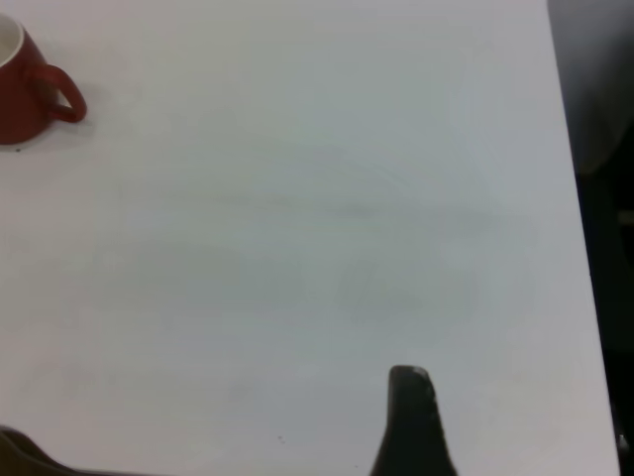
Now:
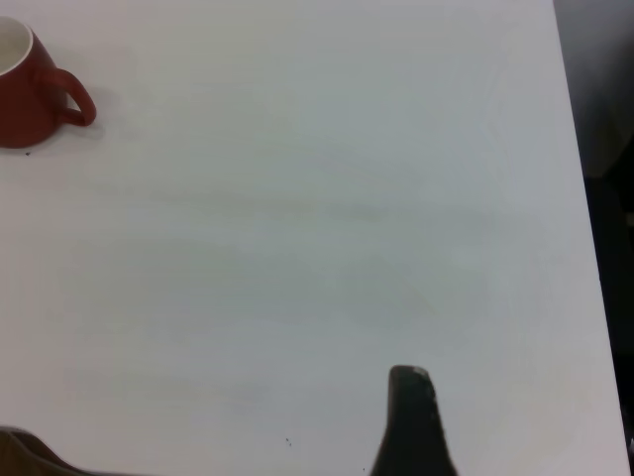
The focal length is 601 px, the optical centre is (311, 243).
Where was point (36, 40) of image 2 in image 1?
[27, 36]
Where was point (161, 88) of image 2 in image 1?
[153, 85]
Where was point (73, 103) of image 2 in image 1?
[64, 100]
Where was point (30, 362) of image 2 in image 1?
[20, 360]
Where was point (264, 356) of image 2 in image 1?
[256, 354]
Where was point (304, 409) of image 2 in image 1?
[295, 407]
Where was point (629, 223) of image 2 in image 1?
[620, 221]
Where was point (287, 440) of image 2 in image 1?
[278, 439]
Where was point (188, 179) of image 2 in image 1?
[180, 177]
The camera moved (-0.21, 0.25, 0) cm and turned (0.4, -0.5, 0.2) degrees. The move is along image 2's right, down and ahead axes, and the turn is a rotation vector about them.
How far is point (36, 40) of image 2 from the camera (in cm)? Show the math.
Same point in image 1: (27, 36)
Lens distortion: small
With the camera's turn undone = (27, 36) rotated by (-0.4, 0.5, -0.2) degrees = (33, 42)
Disparity in x = 33 - 36 = -3 px, too small to triangulate
Depth ≈ 51.3 cm
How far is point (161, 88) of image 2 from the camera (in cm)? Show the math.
Same point in image 1: (153, 85)
Lens distortion: small
With the camera's turn undone = (153, 85) rotated by (-0.4, 0.5, -0.2) degrees = (158, 90)
Disparity in x = 158 - 161 = -3 px, too small to triangulate
Depth ≈ 60.3 cm
